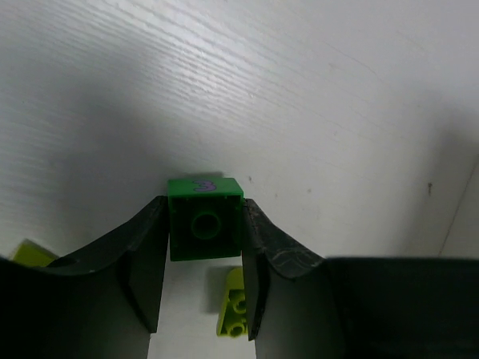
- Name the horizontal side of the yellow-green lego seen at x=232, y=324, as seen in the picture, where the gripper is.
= left
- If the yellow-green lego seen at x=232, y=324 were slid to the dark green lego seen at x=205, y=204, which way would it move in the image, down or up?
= up
